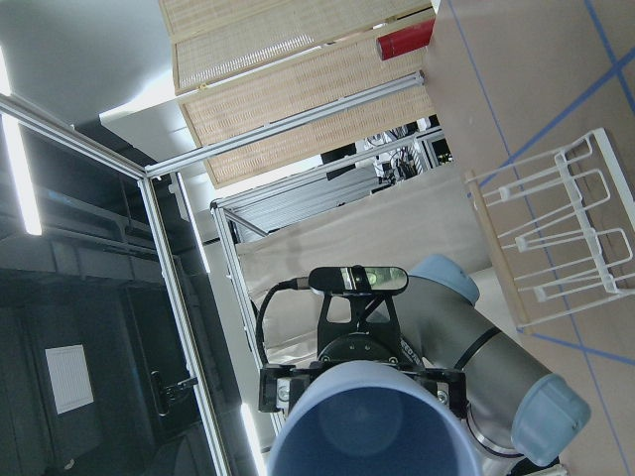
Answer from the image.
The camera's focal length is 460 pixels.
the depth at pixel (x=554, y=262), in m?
The camera sees pixel (x=554, y=262) at a depth of 0.897 m.
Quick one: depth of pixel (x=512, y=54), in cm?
Pixel (x=512, y=54) appears at a camera distance of 79.7 cm.
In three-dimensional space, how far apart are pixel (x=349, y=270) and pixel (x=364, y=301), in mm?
The distance separating pixel (x=349, y=270) and pixel (x=364, y=301) is roughly 33 mm.
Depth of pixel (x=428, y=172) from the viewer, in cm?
The estimated depth of pixel (x=428, y=172) from the camera is 195.1 cm.
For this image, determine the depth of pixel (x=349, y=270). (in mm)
Pixel (x=349, y=270) has a depth from the camera of 398 mm.
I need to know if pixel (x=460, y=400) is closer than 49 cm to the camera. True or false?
True
